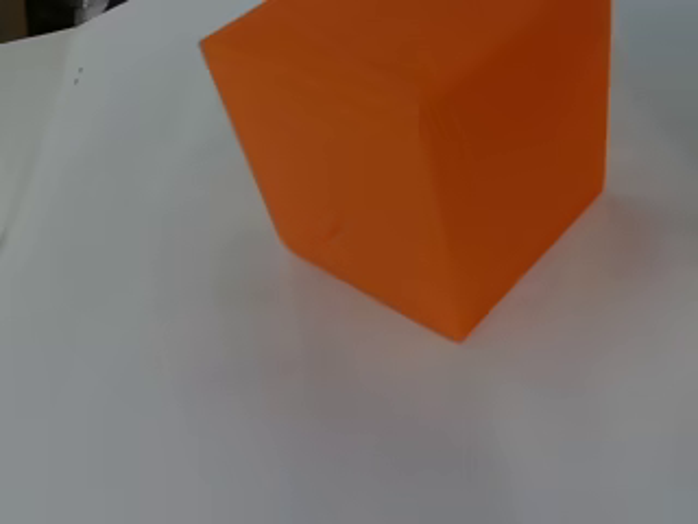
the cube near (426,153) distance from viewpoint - 8 inches.
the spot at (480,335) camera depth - 10 inches.
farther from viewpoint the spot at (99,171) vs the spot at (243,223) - The spot at (99,171).
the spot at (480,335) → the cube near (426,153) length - 3 inches.
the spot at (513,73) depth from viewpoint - 8 inches.
